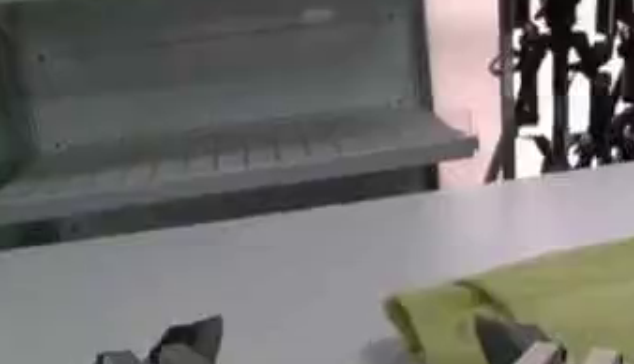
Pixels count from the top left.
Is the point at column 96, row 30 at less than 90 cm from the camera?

no

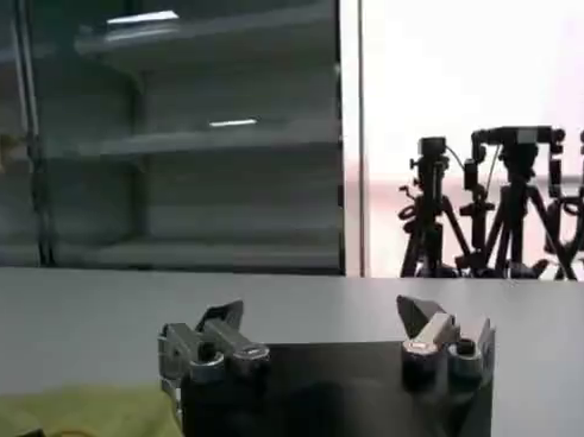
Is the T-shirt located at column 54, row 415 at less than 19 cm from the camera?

no

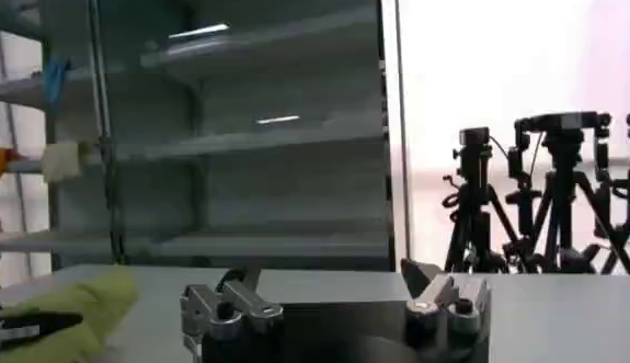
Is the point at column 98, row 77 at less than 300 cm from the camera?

yes

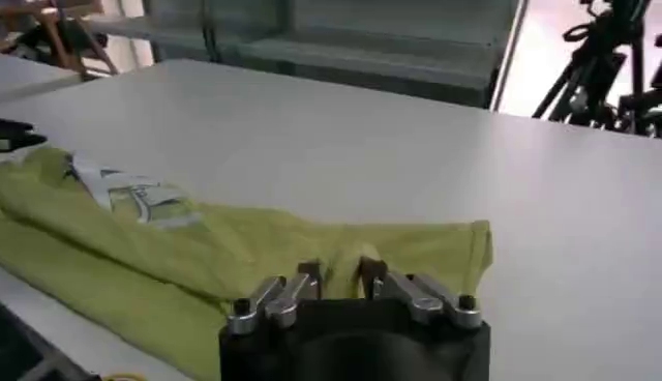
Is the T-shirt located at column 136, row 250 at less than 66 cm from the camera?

yes

